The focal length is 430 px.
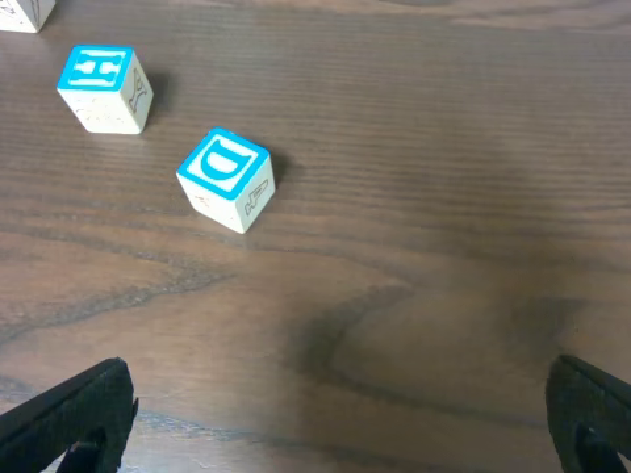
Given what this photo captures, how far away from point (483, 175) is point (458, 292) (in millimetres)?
64

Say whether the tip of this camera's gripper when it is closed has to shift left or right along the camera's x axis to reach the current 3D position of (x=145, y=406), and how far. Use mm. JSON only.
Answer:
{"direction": "left", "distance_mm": 69}

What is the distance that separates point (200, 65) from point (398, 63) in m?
0.114

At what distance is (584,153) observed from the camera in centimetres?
21.5

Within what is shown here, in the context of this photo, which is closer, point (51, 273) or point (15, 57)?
point (51, 273)

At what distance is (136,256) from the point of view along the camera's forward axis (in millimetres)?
194

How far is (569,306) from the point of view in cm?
18.0

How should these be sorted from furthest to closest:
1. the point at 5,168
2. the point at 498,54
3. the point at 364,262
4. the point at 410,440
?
the point at 498,54 > the point at 5,168 > the point at 364,262 > the point at 410,440

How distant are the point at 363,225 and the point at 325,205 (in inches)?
0.82

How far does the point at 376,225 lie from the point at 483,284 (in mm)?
54

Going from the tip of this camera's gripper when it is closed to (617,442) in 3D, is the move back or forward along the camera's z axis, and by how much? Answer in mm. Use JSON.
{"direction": "back", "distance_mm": 27}

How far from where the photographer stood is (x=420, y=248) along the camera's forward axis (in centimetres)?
19.3

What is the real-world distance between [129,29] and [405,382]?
25.2 centimetres

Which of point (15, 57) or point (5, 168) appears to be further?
point (15, 57)

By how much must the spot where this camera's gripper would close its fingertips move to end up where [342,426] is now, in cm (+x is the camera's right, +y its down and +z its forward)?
(0.7, 3.8, 6.7)

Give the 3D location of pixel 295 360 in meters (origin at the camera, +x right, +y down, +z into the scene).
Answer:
(-0.008, 0.050, 0.173)

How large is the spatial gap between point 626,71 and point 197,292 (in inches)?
10.56

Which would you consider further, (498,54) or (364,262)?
(498,54)

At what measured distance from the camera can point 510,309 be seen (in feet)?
0.591

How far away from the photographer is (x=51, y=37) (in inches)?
10.09

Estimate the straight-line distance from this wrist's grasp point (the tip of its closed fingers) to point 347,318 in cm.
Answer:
8.6

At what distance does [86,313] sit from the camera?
18.3cm

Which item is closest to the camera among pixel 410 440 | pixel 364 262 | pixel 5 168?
pixel 410 440

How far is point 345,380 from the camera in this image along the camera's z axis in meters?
0.169

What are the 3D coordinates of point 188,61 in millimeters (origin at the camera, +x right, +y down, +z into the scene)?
(-73, -101, 247)

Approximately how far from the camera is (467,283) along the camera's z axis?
18.6cm

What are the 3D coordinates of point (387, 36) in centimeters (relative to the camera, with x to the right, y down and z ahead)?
(4.3, -12.1, 25.4)
